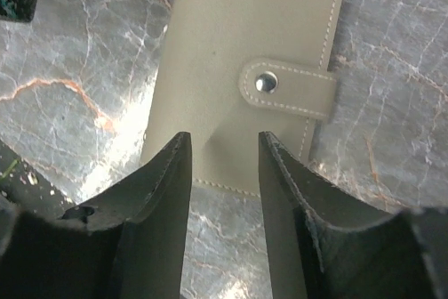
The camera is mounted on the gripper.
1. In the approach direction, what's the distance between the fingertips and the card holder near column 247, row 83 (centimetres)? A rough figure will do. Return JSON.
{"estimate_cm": 3}
